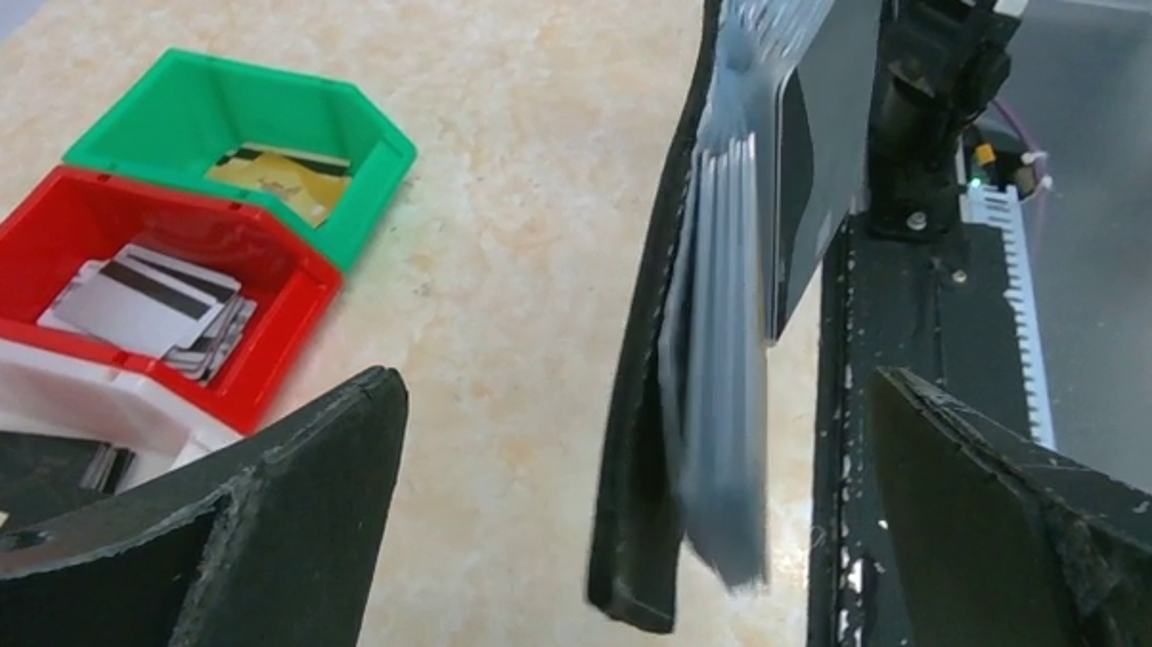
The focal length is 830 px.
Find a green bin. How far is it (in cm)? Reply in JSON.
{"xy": [205, 106], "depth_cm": 59.3}
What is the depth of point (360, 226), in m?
0.551
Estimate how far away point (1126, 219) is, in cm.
62.5
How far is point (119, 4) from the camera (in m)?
0.738
